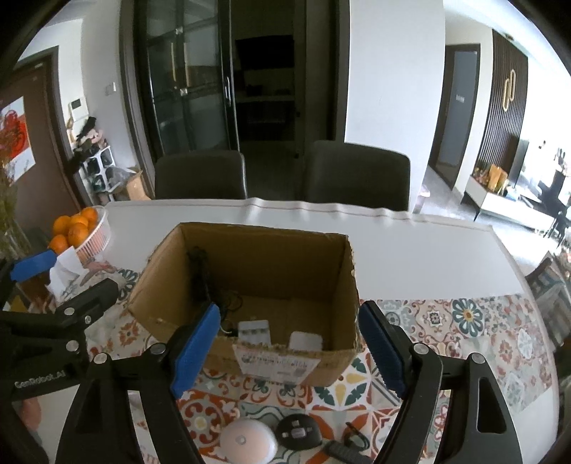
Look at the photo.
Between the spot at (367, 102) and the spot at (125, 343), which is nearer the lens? The spot at (125, 343).
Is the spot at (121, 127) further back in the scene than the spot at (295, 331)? Yep.
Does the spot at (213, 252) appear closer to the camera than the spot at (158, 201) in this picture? Yep.
